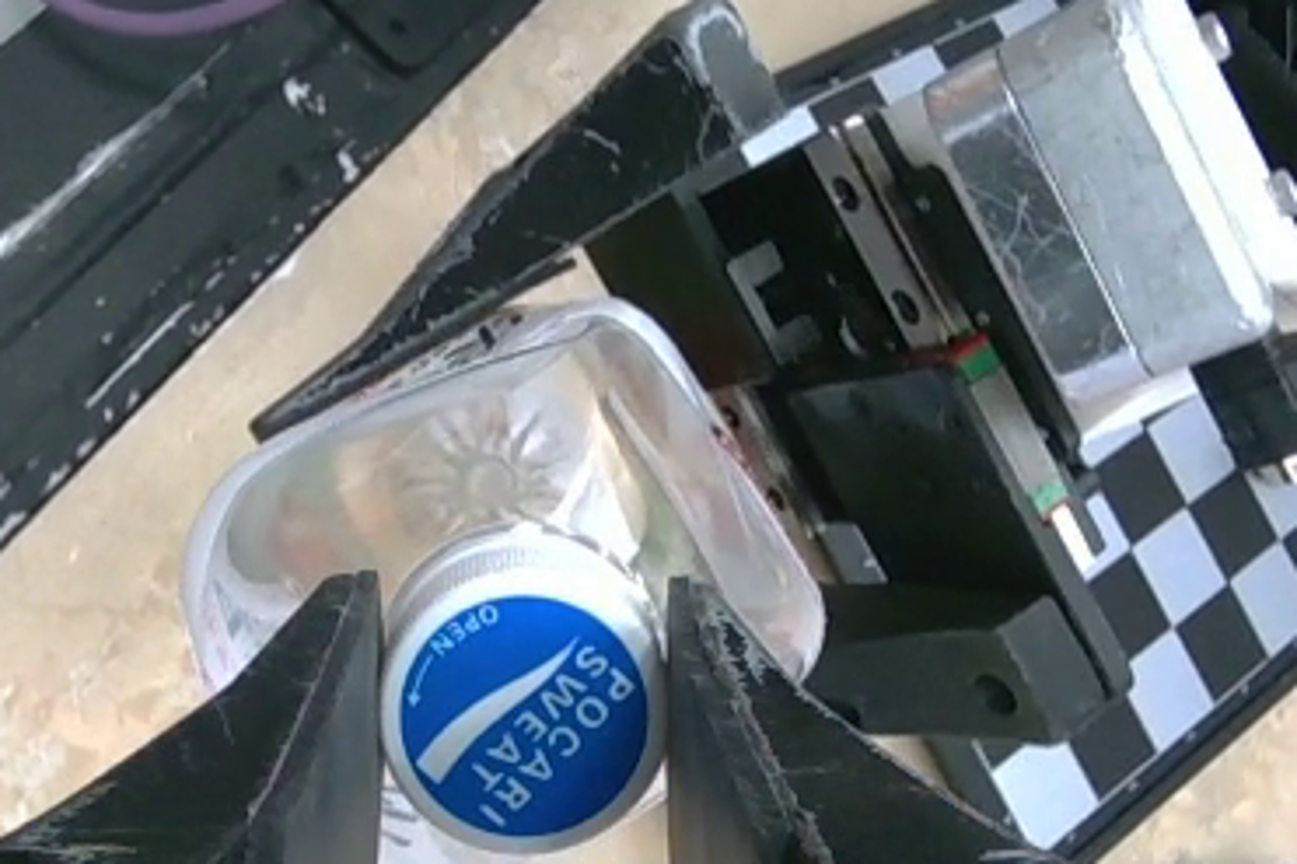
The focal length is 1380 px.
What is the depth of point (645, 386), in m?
0.187
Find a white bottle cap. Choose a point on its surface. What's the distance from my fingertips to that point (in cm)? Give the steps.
Where the fingertips would meet: pixel (528, 614), depth ≈ 14.9 cm
White bottle cap: pixel (526, 708), depth ≈ 12.3 cm
Ahead = object depth - fingertip depth = 12.3 - 14.9 = -2.6 cm
Right of the fingertips ≈ 0.0 cm
Down from the fingertips ≈ 0.5 cm
Straight-line distance = √(ahead² + right² + down²) = √((-2.6)² + 0.0² + 0.5²) = 2.6 cm
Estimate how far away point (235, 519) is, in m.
0.185
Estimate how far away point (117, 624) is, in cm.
42.2
